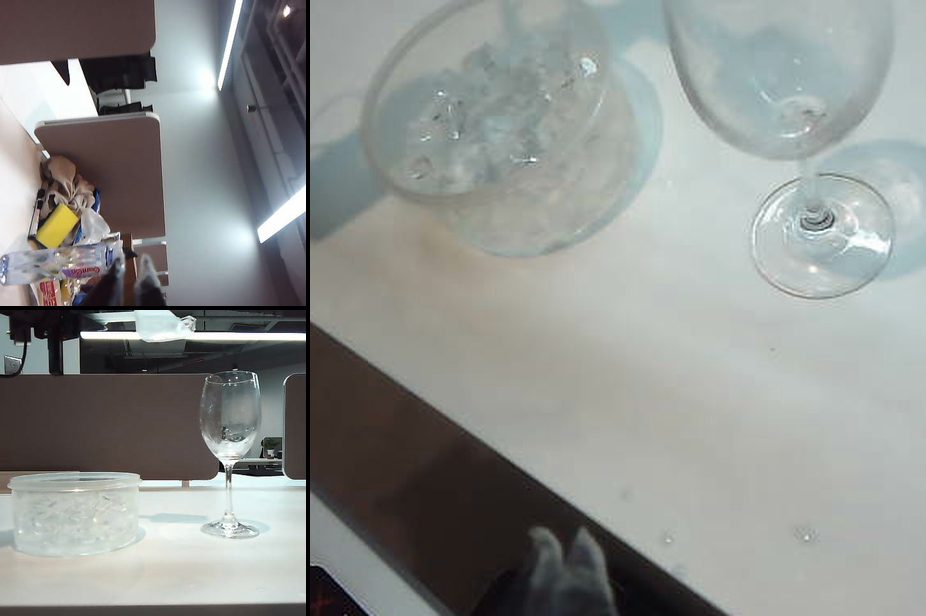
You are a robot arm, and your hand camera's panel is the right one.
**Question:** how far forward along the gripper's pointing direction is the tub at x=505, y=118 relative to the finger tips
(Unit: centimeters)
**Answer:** 36.9

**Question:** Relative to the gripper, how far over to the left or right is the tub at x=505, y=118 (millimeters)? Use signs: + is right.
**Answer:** -78

